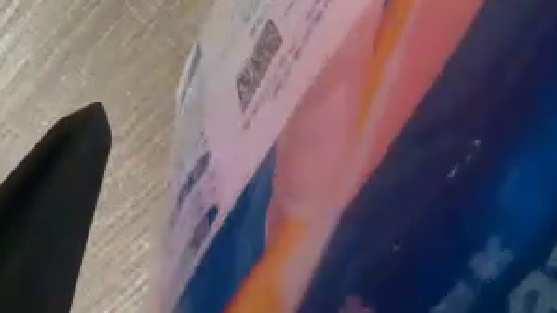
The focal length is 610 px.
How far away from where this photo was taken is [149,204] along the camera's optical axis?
8.05 inches

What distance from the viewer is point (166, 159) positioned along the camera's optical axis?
0.20 m

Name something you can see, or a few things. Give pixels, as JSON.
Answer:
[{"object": "packet", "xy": [505, 192]}]

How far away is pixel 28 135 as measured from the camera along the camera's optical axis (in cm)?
19.5

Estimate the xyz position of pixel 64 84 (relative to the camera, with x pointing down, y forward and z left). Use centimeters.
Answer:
(-2.2, 19.0, 6.6)

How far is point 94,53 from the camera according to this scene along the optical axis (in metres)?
0.19

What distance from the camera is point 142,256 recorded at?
0.21 m

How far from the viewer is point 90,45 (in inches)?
7.32

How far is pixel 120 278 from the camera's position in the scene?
214 millimetres

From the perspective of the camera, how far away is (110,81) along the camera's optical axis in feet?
0.62
